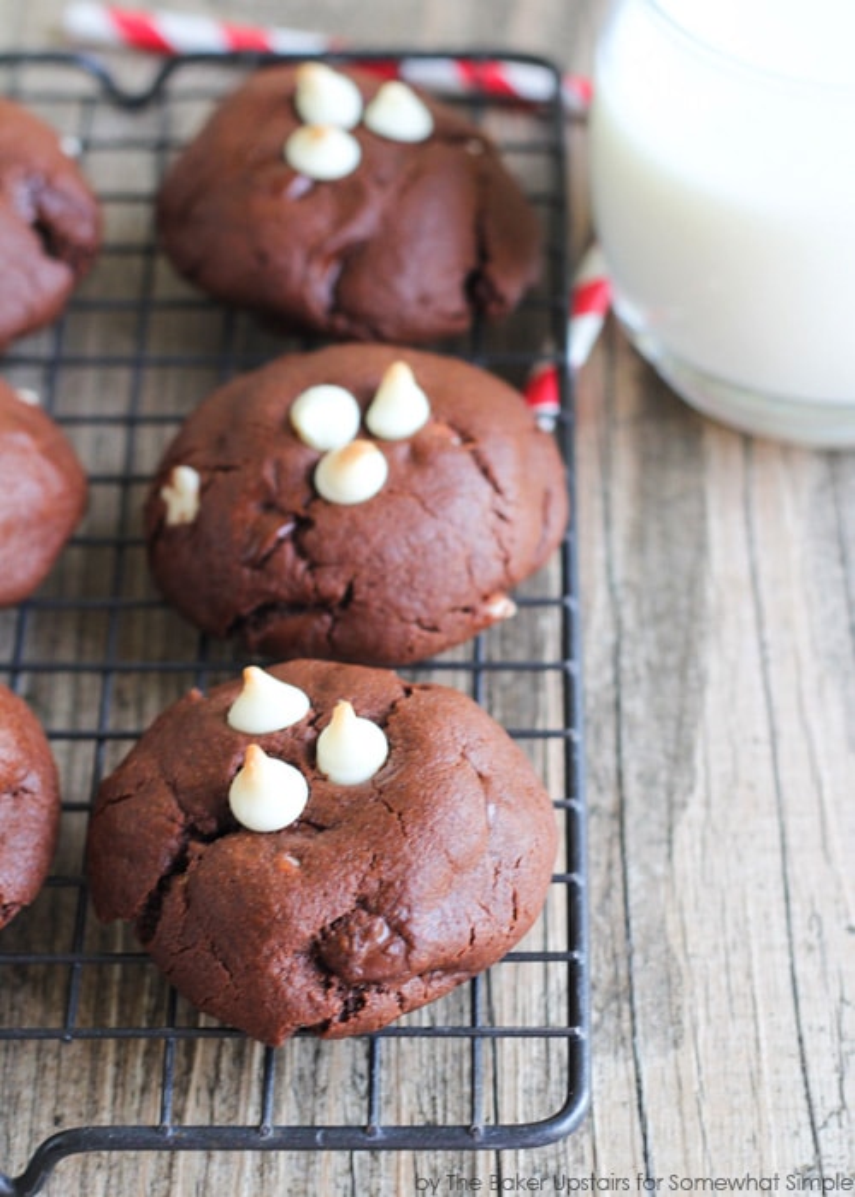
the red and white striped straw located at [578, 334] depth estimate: 40.1cm.
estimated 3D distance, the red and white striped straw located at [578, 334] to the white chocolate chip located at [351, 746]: 12.0cm.
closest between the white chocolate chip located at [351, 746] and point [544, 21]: The white chocolate chip located at [351, 746].
